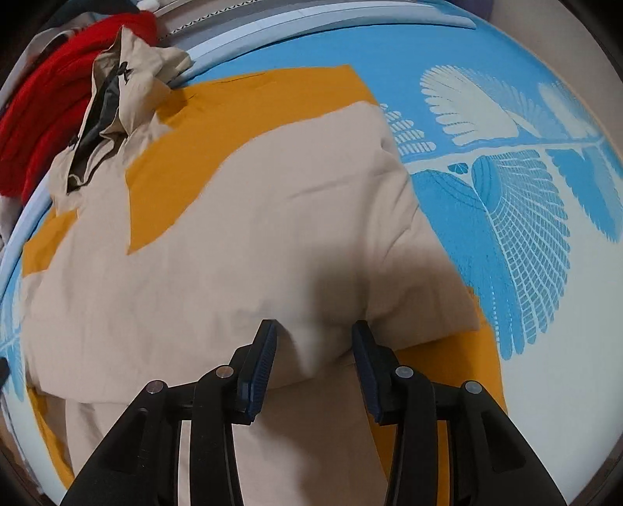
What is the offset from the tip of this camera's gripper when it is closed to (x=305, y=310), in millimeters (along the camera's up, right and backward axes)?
(15, -4, 17)

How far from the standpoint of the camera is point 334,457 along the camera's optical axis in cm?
10.4

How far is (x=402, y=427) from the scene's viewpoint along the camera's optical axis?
5.4 cm

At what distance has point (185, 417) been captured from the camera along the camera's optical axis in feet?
0.206

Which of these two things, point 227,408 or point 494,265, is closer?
point 227,408

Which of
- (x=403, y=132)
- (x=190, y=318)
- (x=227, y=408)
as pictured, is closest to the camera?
(x=227, y=408)

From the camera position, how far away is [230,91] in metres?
0.197

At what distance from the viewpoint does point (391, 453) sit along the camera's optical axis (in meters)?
0.101

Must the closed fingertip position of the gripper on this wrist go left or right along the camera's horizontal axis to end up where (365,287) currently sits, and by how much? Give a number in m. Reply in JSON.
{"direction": "right", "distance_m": 0.023}

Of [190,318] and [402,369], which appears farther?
[190,318]

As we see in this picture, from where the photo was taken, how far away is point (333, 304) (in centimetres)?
11.1

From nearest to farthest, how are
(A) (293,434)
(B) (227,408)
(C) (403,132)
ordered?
(B) (227,408) < (A) (293,434) < (C) (403,132)

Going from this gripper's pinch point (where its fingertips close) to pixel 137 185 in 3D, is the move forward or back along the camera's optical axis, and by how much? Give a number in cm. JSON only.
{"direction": "forward", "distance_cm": 3.0}

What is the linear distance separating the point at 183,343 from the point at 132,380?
0.065m

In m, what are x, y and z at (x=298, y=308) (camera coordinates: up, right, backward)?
(-0.021, -0.007, -0.113)

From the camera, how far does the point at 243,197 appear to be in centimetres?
12.5

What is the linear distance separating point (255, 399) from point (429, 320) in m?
0.085

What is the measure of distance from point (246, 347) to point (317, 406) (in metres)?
0.057

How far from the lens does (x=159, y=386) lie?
0.065 metres

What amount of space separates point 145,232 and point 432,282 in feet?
0.631

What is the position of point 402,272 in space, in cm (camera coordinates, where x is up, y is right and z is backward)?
(-0.4, 4.2, -10.7)

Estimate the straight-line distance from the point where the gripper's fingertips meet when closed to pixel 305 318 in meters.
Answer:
0.020

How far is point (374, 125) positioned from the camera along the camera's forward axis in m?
0.124

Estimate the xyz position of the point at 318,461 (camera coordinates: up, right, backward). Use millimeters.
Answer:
(-113, 3, -104)

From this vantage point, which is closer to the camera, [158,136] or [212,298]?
[212,298]

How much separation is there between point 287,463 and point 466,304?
13.2cm

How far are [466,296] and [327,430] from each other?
10.3 cm
